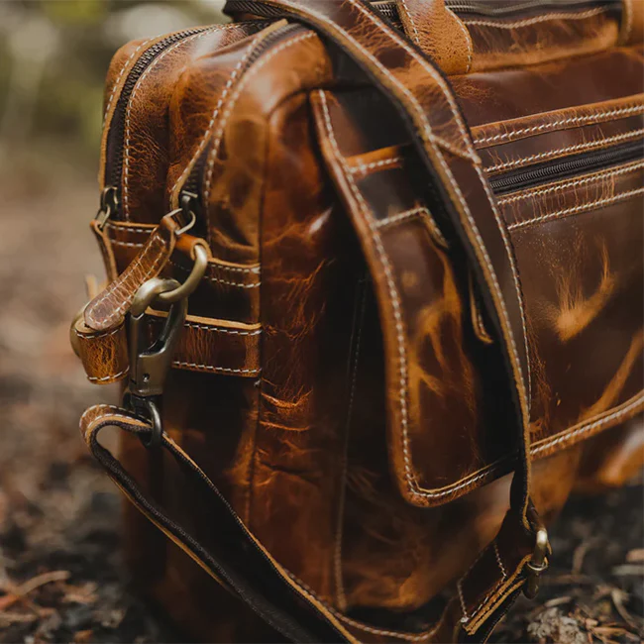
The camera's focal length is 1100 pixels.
| estimated depth of the small buckle seen at (537, 563) (millimetres) | 464 |
| the metal d-ring seen at (190, 277) observed depth (millimetres) | 430 |
| the brass swivel hook clasp seen at (161, 347) depth from viewpoint (millimetres) | 449 |
| pixel (604, 189) depth estimate (millimetres) | 501 |
| line length the brass swivel hook clasp seen at (161, 347) to the metal d-ring seen at (190, 277) (millimetres) | 36 |
| pixel (285, 363) distance from the small buckle seen at (537, 563) (millimetres) | 136 |
